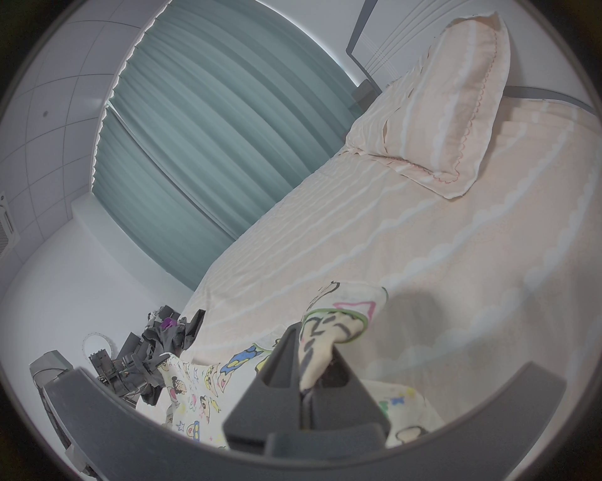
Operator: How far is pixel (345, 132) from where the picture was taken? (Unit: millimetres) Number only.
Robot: 1099
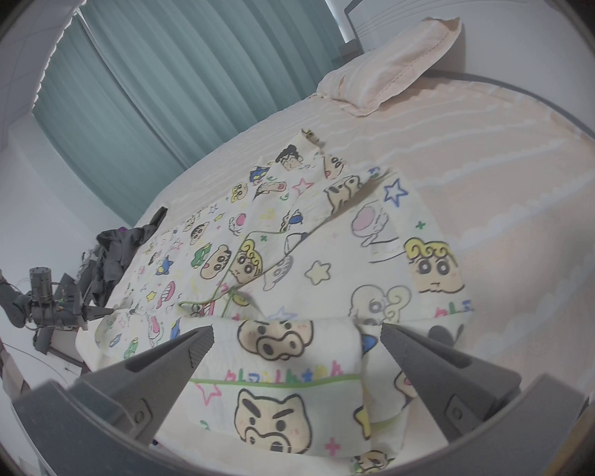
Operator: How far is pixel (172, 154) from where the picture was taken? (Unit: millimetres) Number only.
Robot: 1409
